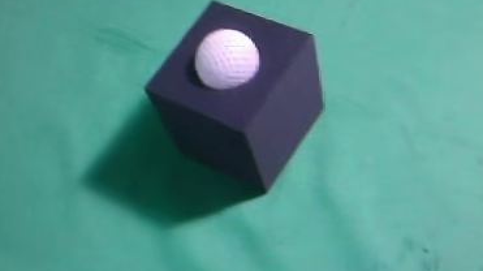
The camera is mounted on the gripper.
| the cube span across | 110 mm |
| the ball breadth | 40 mm |
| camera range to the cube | 385 mm |
